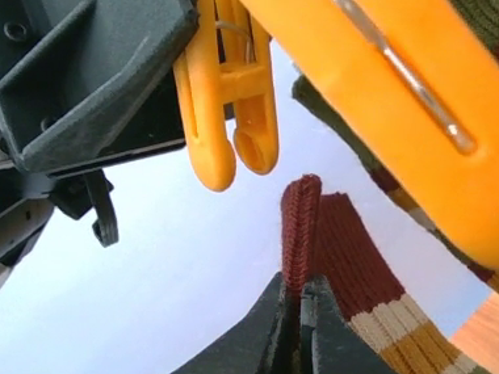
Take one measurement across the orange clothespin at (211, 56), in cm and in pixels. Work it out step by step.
Real size ~ 2.2 cm
Endpoints: (177, 60), (268, 50)
Apparent size = sqrt((268 - 177)**2 + (60 - 50)**2) = 92 px
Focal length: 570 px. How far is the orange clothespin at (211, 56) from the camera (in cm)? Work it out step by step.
Depth = focal length * real size / apparent size = 570 * 2.2 / 92 = 13.6 cm
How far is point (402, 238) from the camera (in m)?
0.787
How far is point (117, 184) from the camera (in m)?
0.706
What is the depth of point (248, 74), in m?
0.130
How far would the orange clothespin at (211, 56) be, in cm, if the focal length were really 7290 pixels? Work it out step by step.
Depth = focal length * real size / apparent size = 7290 * 2.2 / 92 = 174.3 cm
